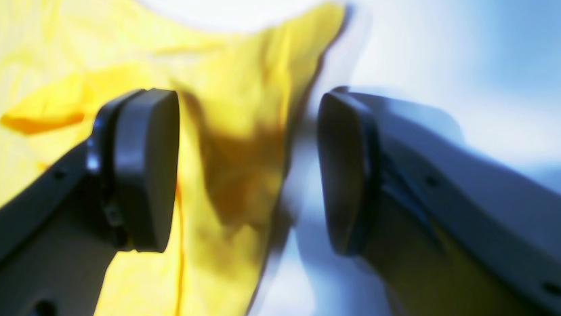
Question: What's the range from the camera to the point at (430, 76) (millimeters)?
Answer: 109 millimeters or so.

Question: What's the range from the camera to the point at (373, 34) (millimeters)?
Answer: 116 millimeters or so.

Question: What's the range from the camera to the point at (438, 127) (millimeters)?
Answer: 110 millimeters or so.

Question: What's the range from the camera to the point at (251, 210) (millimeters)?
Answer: 139 millimeters or so.

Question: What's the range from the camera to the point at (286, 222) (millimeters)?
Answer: 142 millimeters or so.

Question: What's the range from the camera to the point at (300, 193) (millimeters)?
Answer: 137 millimeters or so.

